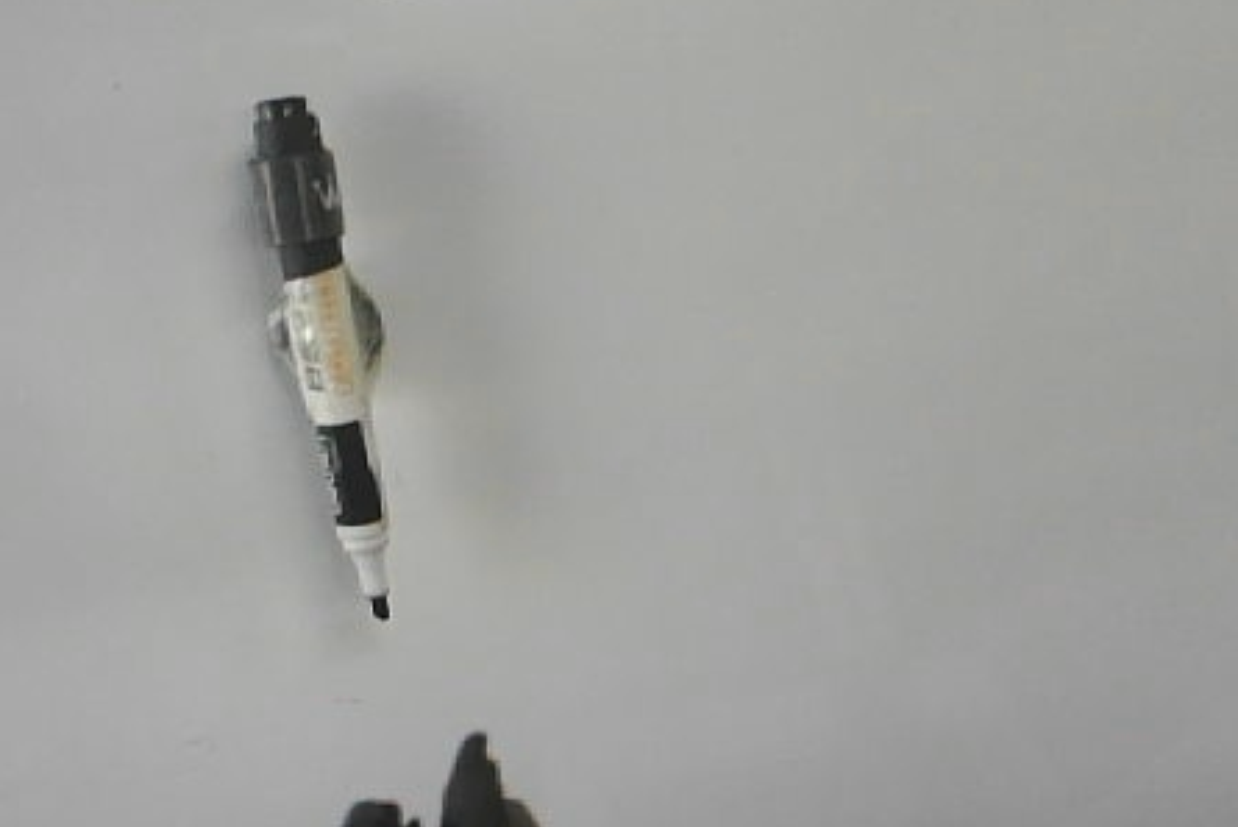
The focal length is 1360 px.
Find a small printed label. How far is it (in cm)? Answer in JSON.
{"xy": [321, 318], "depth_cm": 34.3}
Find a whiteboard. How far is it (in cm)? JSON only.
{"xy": [852, 402], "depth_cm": 39.0}
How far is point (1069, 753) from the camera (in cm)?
43.7
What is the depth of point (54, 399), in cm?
36.9
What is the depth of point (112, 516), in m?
0.382
